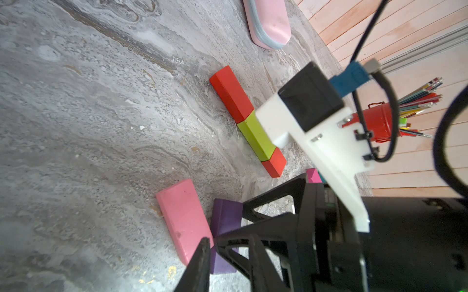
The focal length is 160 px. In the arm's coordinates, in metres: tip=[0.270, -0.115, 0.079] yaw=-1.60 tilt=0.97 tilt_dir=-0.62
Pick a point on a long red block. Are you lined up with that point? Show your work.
Long red block: pixel (231, 93)
Going straight down, the gripper lands at: (190, 230)
Error right in the image ≈ 0.041 m
Error up in the image ≈ 0.135 m
Image right, in the arm's axes = (cos(yaw), sin(yaw)) = (cos(-1.60), sin(-1.60)) = (-0.029, -1.000)
Image up, in the arm's axes = (-sin(yaw), cos(yaw)) = (1.000, -0.029)
Move = error right × image right + error up × image up = 0.041 × (-0.029, -1.000) + 0.135 × (1.000, -0.029) = (0.134, -0.045) m
Target = tip + move = (0.270, -0.115) + (0.134, -0.045) = (0.404, -0.160) m
Distance to move = √(0.134² + (-0.045)²) = 0.141 m
Lined up (within 0.02 m)? 0.141 ≥ 0.02, so no
